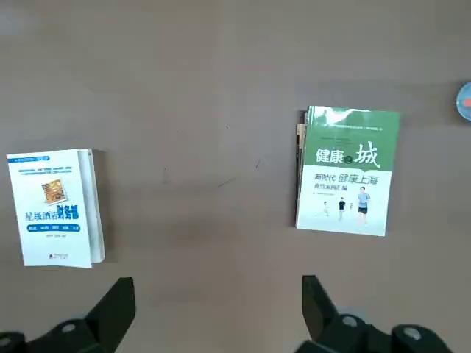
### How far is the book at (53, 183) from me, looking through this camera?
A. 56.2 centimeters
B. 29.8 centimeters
A

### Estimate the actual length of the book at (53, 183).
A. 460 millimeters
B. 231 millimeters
B

